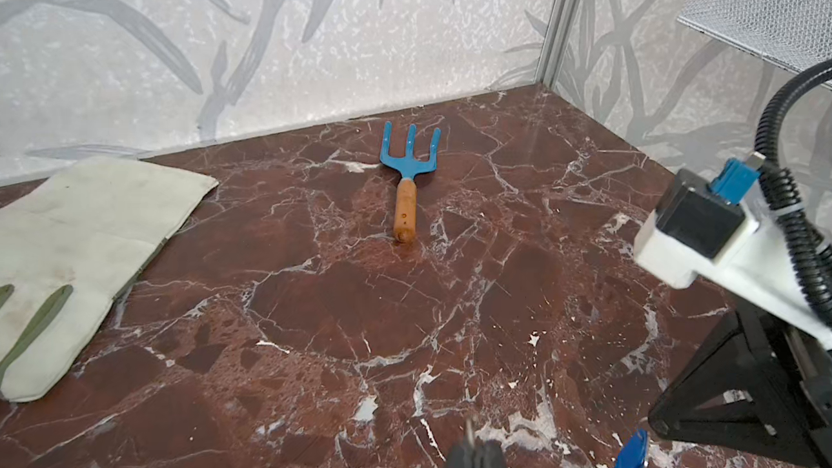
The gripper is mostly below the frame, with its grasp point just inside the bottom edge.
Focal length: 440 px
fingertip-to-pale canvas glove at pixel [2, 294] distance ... 41 centimetres
